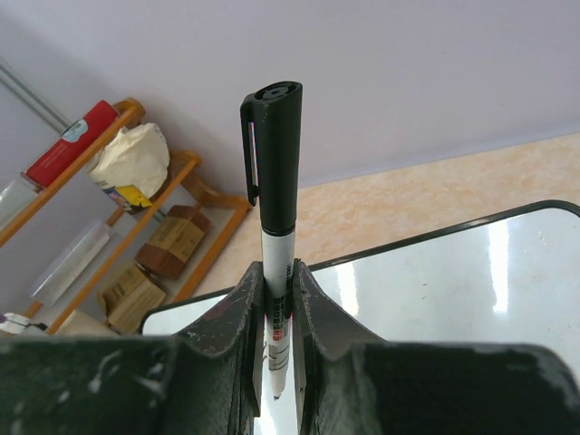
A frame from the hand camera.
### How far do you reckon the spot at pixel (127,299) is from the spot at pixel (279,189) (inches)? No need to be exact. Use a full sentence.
Taking depth into account, the spot at pixel (127,299) and the spot at pixel (279,189) are 26in apart.

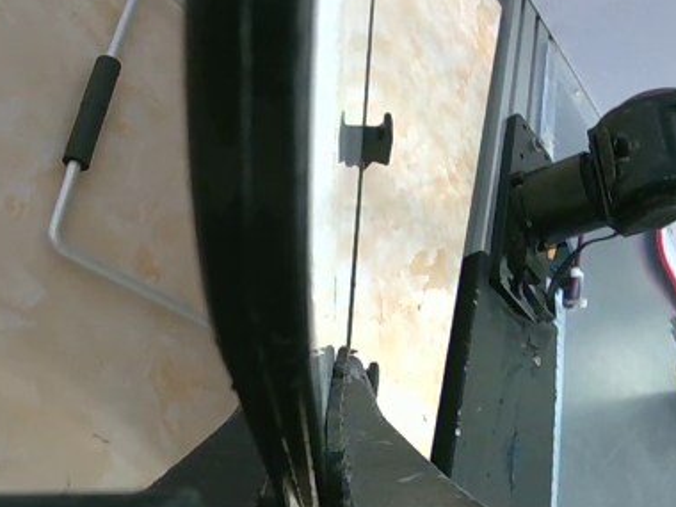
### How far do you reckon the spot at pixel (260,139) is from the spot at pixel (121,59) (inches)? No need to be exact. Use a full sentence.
Taking depth into account, the spot at pixel (260,139) and the spot at pixel (121,59) are 11in apart.

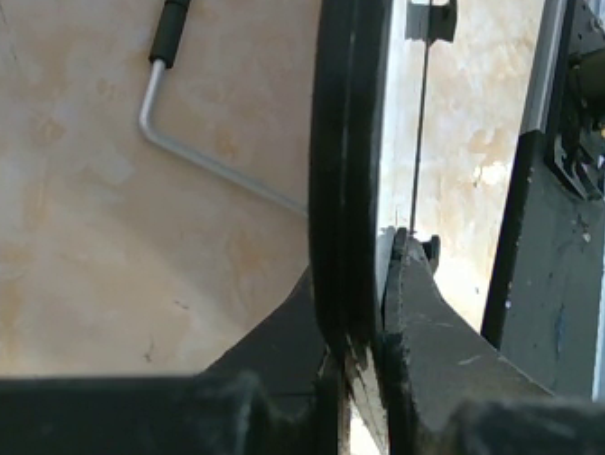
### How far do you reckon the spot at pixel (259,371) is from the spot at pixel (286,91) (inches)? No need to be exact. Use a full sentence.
Taking depth into account, the spot at pixel (259,371) and the spot at pixel (286,91) are 11in apart.

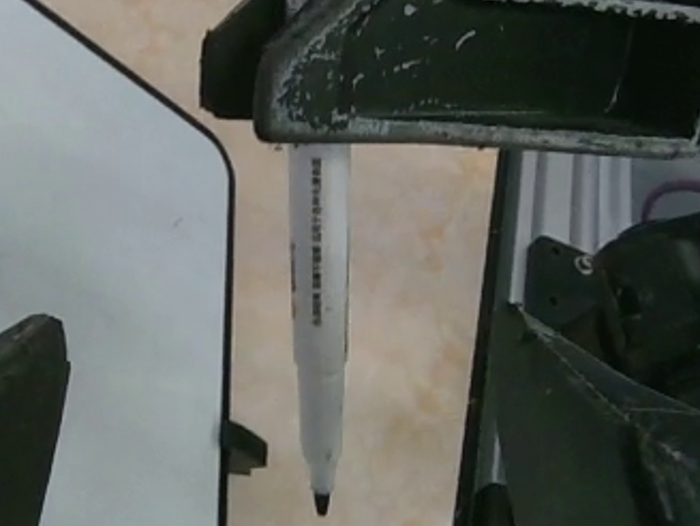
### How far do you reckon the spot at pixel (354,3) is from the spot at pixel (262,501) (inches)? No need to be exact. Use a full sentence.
Taking depth into account, the spot at pixel (354,3) and the spot at pixel (262,501) are 13in apart.

